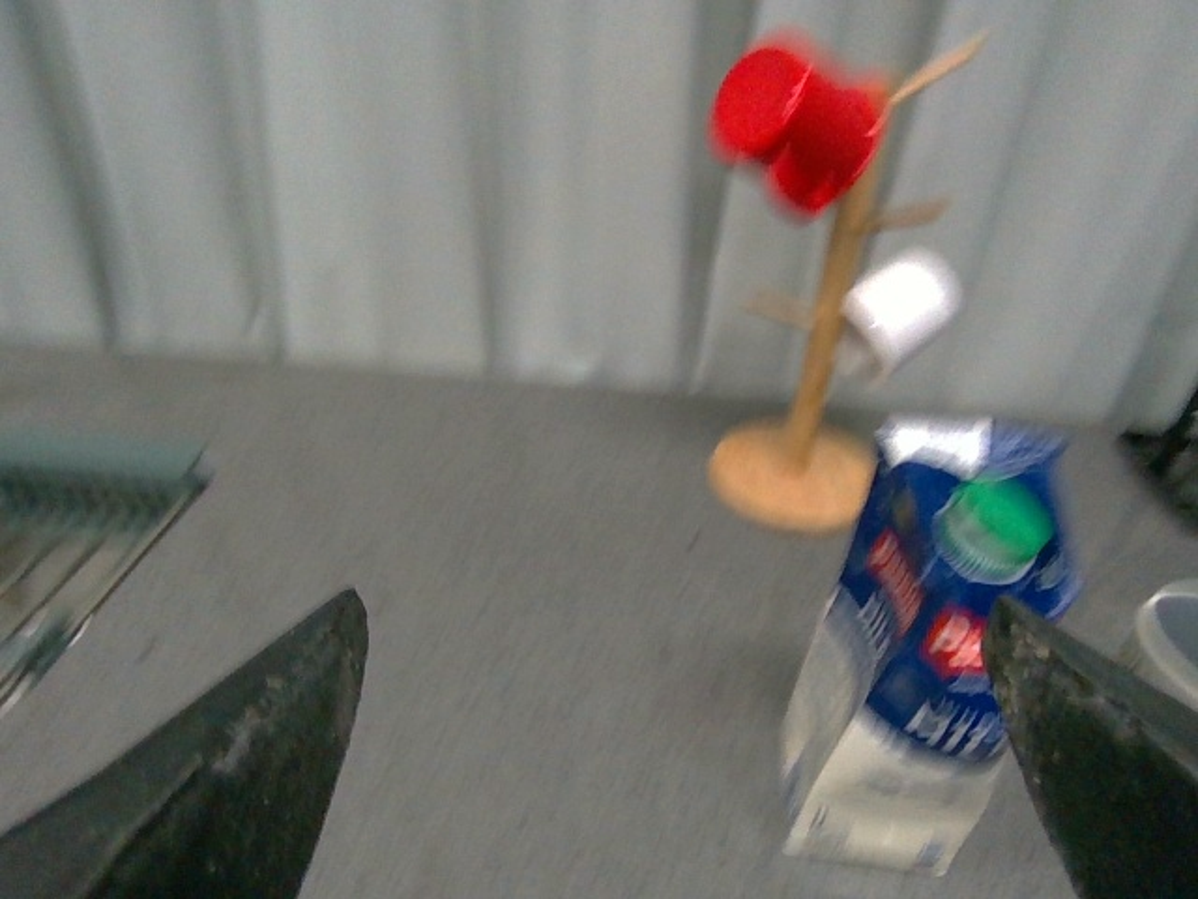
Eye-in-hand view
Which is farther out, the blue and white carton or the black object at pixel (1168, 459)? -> the black object
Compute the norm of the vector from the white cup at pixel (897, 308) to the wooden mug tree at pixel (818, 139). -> ~0.152 m
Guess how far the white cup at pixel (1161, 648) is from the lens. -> ~0.373 m
